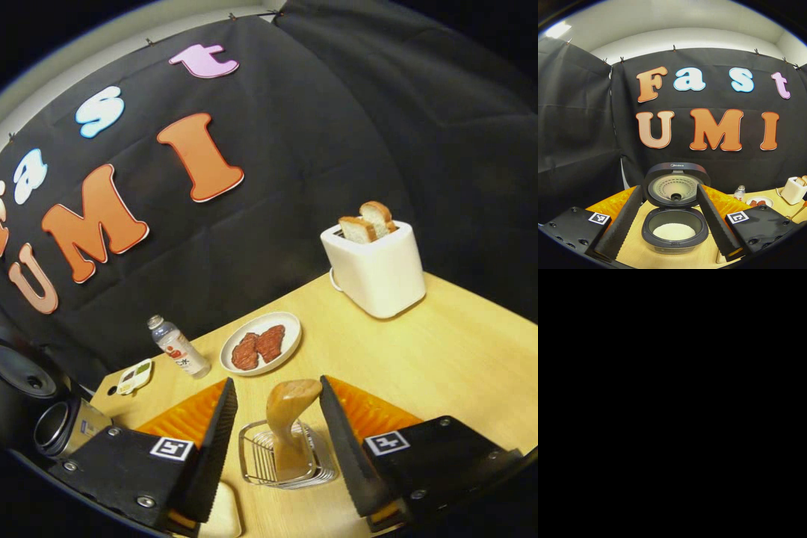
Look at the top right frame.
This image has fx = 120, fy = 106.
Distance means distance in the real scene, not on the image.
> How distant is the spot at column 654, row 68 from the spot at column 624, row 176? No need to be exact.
I'd say 45 inches.
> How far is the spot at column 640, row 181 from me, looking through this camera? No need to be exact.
The depth is 40 inches.
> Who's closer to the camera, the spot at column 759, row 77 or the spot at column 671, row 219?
The spot at column 671, row 219 is closer.
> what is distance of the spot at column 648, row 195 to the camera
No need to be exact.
That's 15 inches.
